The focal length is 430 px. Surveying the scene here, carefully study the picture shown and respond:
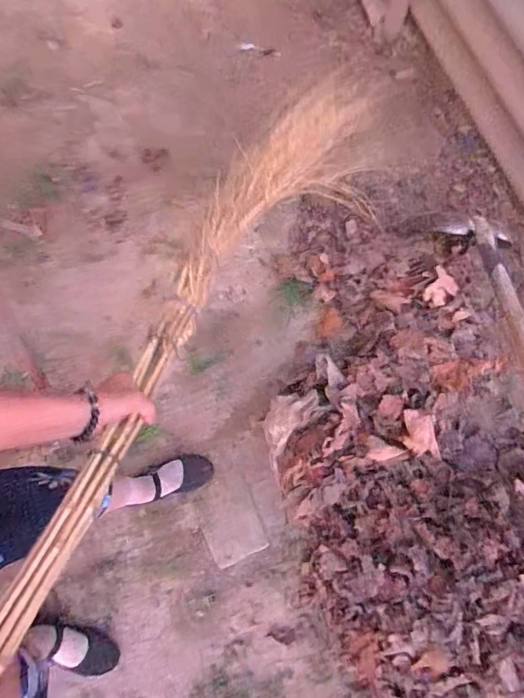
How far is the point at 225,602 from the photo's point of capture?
1.088 meters

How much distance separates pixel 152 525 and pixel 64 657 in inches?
13.59

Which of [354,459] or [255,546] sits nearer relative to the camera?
[354,459]

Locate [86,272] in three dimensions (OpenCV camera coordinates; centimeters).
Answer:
(-51.1, -22.4, 130.2)

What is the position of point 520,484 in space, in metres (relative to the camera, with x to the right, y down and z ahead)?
(0.598, 0.313, 0.940)

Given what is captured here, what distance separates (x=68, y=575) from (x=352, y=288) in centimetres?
107.1

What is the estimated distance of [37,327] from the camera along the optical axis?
1292mm

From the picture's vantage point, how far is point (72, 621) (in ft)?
3.588

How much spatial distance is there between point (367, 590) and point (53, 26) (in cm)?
199.9

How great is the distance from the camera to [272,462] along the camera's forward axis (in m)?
1.061

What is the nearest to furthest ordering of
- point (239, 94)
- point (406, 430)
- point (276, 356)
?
point (406, 430)
point (276, 356)
point (239, 94)

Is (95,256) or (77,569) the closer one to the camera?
(77,569)

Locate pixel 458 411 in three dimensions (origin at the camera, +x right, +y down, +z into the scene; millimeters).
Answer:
(542, 174, 1131)

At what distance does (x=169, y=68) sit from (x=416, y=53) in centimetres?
90.6

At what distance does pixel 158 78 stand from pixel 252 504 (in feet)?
5.043

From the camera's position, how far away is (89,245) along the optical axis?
133.6 cm

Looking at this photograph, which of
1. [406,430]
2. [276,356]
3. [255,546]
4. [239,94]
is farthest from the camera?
[239,94]

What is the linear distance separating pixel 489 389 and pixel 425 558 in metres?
0.574

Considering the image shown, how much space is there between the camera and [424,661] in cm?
76.2

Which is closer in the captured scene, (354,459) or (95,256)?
(354,459)

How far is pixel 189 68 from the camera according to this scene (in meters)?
1.624

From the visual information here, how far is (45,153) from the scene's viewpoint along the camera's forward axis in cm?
146.4

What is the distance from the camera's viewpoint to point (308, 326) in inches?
49.75
